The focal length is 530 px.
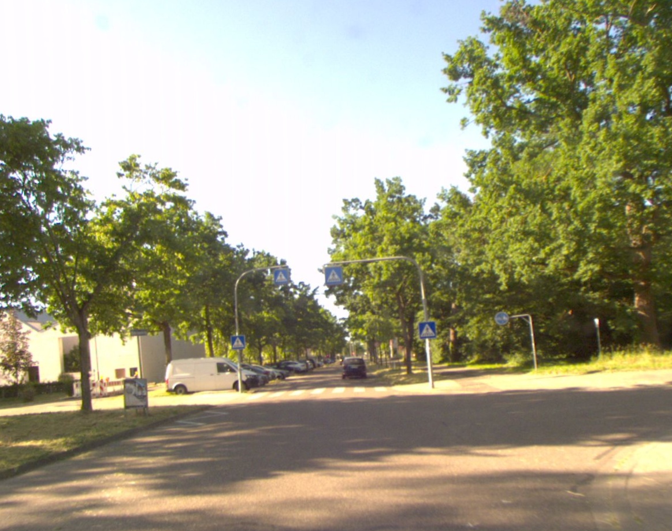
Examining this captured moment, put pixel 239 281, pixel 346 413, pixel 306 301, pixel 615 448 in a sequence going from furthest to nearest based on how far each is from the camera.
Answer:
pixel 306 301
pixel 239 281
pixel 346 413
pixel 615 448

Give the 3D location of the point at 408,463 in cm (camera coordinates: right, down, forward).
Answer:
(110, 296, 752)

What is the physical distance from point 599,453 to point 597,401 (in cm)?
665

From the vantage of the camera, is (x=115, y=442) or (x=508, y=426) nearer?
(x=508, y=426)

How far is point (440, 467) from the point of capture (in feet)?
23.7

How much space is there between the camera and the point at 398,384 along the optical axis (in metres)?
27.1

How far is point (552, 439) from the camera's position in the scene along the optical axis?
8797mm

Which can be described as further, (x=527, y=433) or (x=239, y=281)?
(x=239, y=281)

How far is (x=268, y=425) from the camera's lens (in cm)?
1289

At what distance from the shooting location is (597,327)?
32.1m

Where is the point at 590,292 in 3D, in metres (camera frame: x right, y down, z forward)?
(14.82, 1.69, 31.28)

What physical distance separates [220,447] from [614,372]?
17.8 meters

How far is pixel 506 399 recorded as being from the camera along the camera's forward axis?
1588 cm

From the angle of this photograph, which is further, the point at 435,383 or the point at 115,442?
the point at 435,383

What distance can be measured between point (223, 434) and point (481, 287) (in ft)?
85.8

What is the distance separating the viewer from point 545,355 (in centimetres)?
3271

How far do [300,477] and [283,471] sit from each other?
1.79 ft

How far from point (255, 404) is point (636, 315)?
21600 mm

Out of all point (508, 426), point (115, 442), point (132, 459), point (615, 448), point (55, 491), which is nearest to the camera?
point (55, 491)

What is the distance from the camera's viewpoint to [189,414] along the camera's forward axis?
16814 millimetres

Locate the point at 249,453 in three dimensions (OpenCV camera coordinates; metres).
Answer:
(-1.55, 3.35, 8.94)

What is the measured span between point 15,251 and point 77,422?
5.02 metres

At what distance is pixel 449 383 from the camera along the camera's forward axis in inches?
979
